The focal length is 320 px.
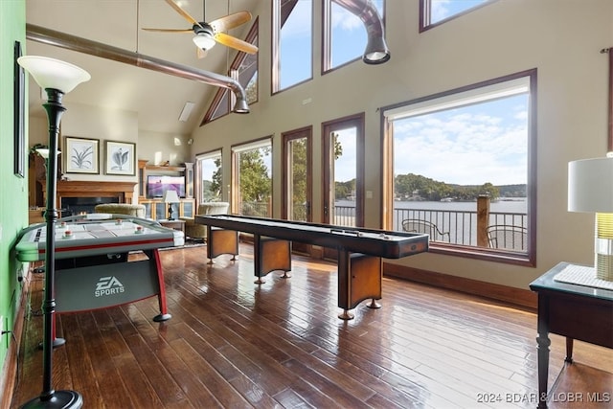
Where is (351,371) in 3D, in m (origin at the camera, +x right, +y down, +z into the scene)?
(0.29, 1.09, 2.09)

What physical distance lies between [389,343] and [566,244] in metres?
2.14

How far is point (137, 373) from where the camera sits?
2.07 m

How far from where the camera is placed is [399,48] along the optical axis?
4473 mm

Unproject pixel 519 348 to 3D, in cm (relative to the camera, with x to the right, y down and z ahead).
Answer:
(159, 107, 238)

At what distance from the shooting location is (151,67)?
6102mm

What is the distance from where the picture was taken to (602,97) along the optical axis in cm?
291

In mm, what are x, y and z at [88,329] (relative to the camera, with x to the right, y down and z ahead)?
(-1869, 1076, 2744)

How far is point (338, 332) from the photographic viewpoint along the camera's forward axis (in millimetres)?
2676

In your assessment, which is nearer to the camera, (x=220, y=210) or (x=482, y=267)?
(x=482, y=267)

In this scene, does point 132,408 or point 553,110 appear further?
point 553,110

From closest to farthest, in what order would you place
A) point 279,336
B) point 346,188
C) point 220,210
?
point 279,336, point 346,188, point 220,210

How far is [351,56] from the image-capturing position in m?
5.27

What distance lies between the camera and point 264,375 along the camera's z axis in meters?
2.04

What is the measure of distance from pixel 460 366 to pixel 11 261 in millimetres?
3213

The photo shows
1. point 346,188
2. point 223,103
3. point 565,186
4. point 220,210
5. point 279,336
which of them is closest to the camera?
point 279,336

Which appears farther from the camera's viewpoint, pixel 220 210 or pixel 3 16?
pixel 220 210

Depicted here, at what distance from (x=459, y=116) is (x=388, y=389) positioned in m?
3.54

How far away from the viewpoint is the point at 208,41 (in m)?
4.22

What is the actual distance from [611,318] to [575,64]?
276 centimetres

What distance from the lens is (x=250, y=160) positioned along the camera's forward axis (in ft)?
26.0

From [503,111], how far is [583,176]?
2.50 meters

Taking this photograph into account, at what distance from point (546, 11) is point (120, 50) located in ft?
20.3
